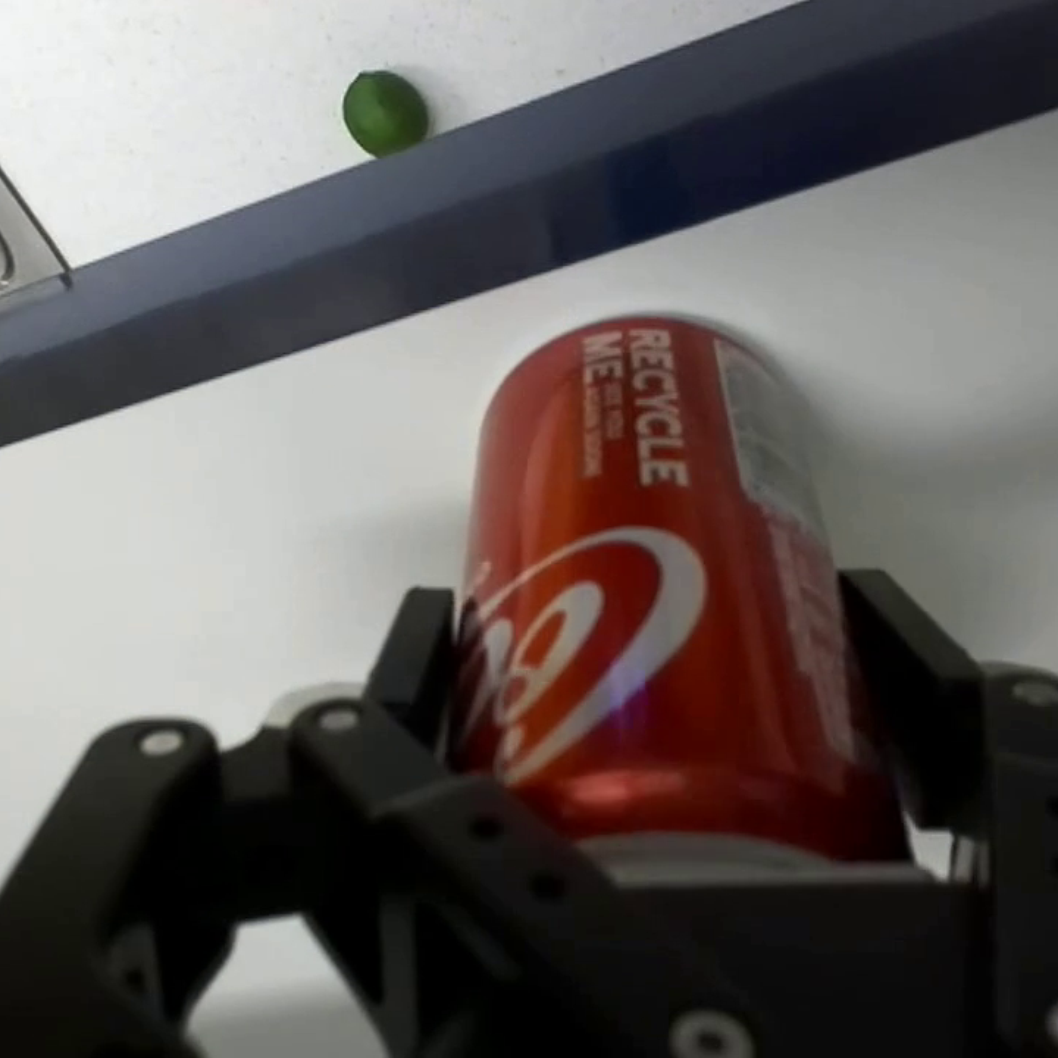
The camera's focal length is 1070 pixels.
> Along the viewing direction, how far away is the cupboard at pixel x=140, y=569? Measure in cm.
22.6cm
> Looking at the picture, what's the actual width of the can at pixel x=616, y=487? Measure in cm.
5.2cm
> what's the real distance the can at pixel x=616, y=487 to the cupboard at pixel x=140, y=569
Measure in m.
0.118m
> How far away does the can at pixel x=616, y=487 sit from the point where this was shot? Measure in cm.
14.9cm
